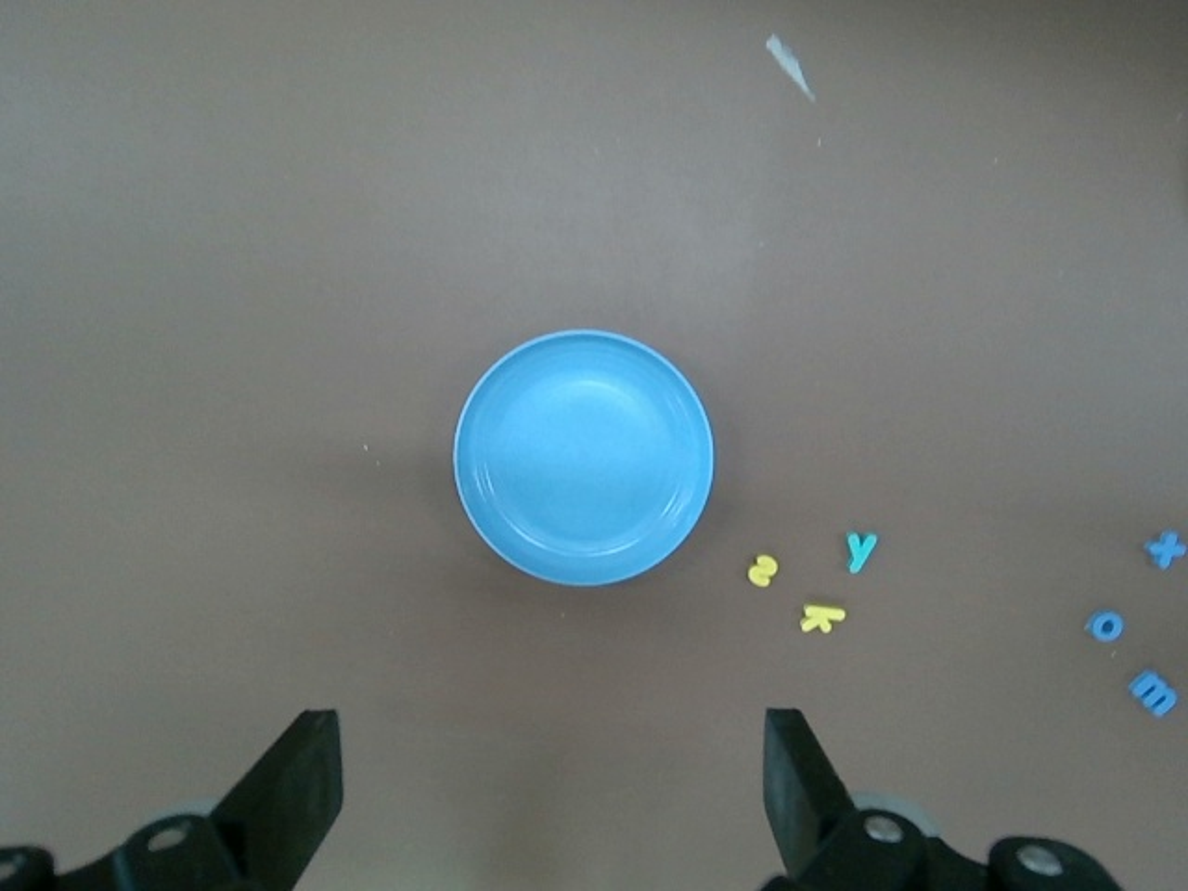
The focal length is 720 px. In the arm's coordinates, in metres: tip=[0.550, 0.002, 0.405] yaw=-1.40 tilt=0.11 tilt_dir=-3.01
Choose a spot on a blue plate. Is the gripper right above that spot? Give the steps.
Blue plate: pixel (583, 444)
Where the gripper would land: (588, 431)
Error right in the image ≈ -0.003 m
Error up in the image ≈ -0.011 m
Image right, in the arm's axes = (cos(yaw), sin(yaw)) = (cos(-1.40), sin(-1.40)) = (0.170, -0.985)
Image up, in the arm's axes = (-sin(yaw), cos(yaw)) = (0.985, 0.170)
Move = error right × image right + error up × image up = -0.003 × (0.170, -0.985) + (-0.011) × (0.985, 0.170) = (-0.011, 0.001) m
Target = tip + move = (0.550, 0.002) + (-0.011, 0.001) = (0.539, 0.003) m
Distance to move = √((-0.011)² + 0.001²) = 0.011 m
Lined up (within 0.02 m)? 0.011 < 0.02, so yes
